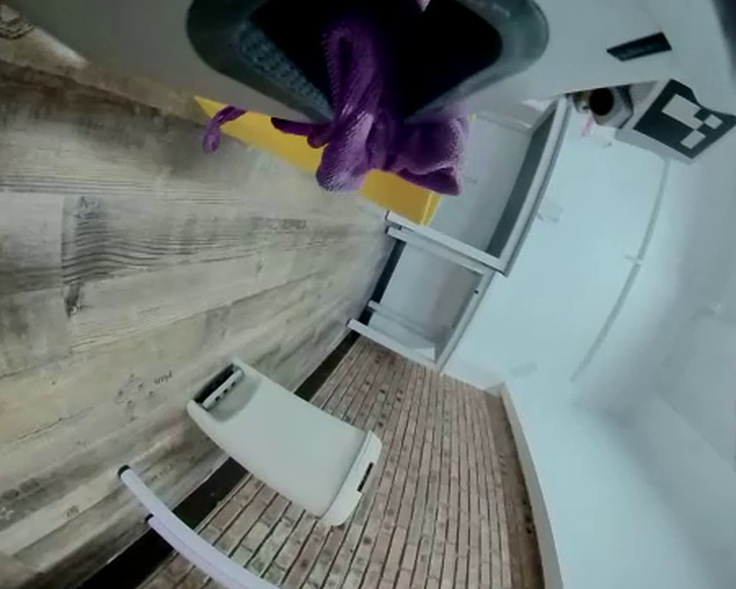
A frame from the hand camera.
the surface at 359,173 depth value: 10 cm
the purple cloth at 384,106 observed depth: 8 cm
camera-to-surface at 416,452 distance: 125 cm
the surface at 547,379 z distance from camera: 195 cm
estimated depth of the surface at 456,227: 187 cm
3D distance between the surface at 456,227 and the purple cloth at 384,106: 198 cm
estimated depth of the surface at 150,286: 27 cm
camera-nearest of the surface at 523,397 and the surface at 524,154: the surface at 524,154
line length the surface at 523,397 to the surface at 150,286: 240 cm
